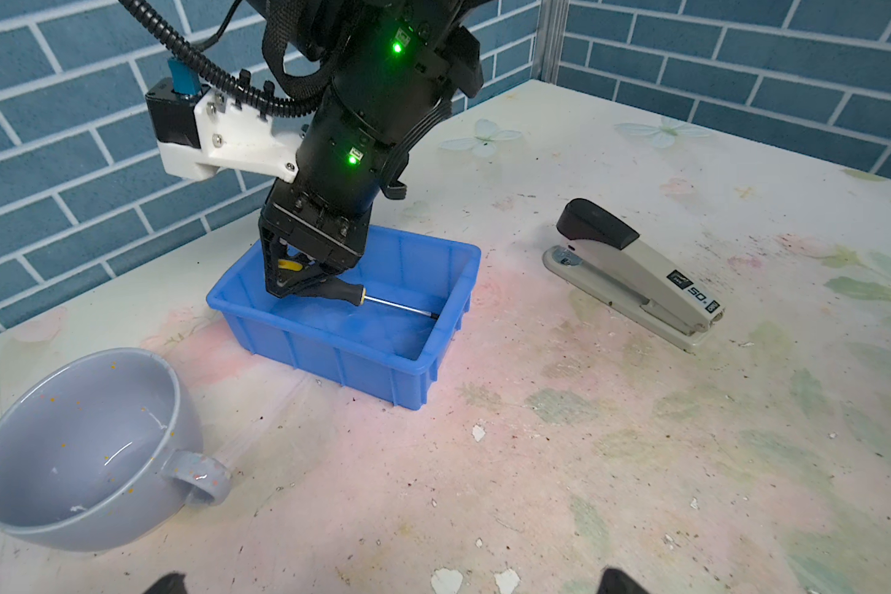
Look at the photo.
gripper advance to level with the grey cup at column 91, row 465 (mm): 173
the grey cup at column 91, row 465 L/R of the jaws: left
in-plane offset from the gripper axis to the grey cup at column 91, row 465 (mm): left 219 and down 126
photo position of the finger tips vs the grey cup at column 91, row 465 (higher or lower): lower
